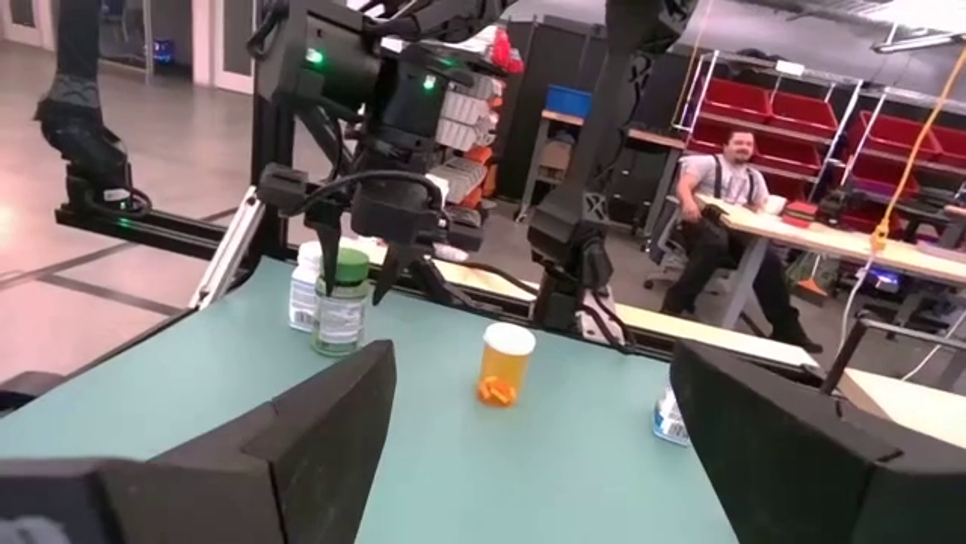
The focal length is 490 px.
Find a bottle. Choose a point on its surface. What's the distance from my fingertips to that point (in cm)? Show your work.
Where the fingertips would meet: at (533, 357), depth ≈ 10.9 cm
Bottle: at (340, 310), depth ≈ 44.4 cm
Forward = object depth − fingertip depth = 44.4 − 10.9 = 33.5 cm
Right of the fingertips ≈ -14.3 cm
Down from the fingertips ≈ 1.4 cm
Total distance = √(forward² + right² + down²) = √(33.5² + (-14.3)² + 1.4²) = 36.5 cm
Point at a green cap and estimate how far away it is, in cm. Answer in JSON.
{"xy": [353, 259], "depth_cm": 44.7}
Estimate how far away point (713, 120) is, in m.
3.711
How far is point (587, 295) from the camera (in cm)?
57.4
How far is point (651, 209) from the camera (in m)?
3.733
